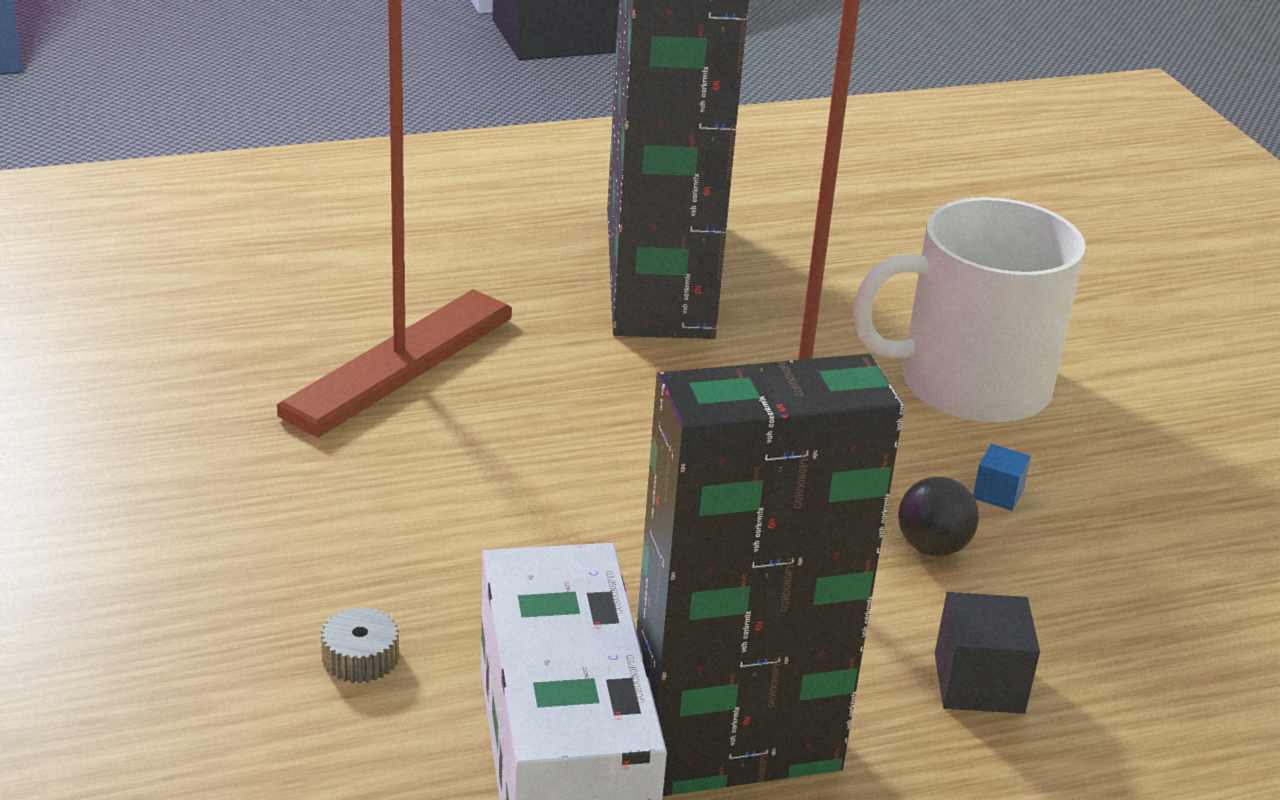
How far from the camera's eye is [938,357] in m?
1.030

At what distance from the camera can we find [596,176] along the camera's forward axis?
1.254 metres

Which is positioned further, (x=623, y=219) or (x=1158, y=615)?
(x=623, y=219)

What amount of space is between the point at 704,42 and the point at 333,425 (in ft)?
0.925

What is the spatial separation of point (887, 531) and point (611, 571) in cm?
20.4

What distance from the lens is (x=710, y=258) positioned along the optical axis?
1.061 m

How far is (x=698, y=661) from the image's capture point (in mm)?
748

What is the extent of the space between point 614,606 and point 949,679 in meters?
0.162

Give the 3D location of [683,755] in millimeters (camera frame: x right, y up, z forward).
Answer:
(18, -148, 776)

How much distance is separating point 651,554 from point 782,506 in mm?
61

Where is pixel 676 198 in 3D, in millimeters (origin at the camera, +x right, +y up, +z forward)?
(20, 112, 1039)

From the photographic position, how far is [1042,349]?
3.343ft

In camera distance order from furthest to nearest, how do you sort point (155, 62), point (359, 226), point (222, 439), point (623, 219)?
point (155, 62)
point (359, 226)
point (623, 219)
point (222, 439)

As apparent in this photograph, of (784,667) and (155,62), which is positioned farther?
(155,62)

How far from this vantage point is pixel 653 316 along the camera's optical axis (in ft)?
3.548

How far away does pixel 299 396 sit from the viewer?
3.271ft

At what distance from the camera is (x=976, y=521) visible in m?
0.920

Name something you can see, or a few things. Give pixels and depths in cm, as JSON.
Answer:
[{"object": "ball", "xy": [938, 516], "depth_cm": 91.0}, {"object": "gear", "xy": [360, 644], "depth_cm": 83.3}]
